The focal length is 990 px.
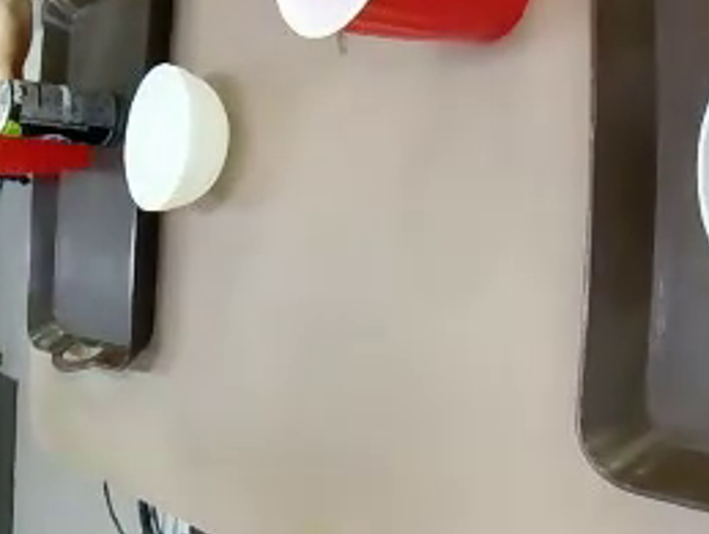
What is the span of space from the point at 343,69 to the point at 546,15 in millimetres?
174

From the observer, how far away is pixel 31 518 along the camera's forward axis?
3575 millimetres

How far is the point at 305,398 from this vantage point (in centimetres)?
65.0

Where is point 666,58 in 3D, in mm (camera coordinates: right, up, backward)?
(142, 95, -431)

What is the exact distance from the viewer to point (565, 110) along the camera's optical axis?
484mm

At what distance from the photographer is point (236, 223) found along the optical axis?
2.406ft

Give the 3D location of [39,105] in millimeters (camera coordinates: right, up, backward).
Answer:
(-273, 146, -839)

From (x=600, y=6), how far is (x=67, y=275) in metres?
0.719

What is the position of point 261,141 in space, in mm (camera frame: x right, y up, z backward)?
(-65, 91, -711)

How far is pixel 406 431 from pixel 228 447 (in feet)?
0.670

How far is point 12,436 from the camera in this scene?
384.2 cm

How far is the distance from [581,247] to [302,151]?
0.252 metres

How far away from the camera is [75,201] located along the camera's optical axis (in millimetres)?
997

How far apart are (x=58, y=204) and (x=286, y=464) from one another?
19.94 inches

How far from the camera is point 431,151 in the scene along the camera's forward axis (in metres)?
0.565

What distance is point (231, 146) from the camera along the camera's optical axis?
2.440 ft

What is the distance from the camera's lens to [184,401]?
78.3 centimetres

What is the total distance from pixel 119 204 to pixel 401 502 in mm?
457
